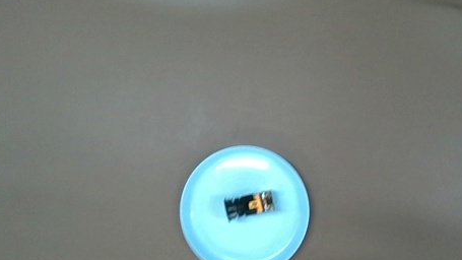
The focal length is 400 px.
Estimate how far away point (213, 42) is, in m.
0.575
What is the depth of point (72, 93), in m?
0.598
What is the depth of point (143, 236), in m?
0.595
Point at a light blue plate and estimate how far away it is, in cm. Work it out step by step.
Pixel: (250, 246)
Edges: (180, 211), (309, 211)
Size in the image = 309 - 180 = 129 px
True size: about 18.6 cm
Distance from the camera = focal length * true size / size in the image = 400 * 18.6 / 129 = 57.7 cm
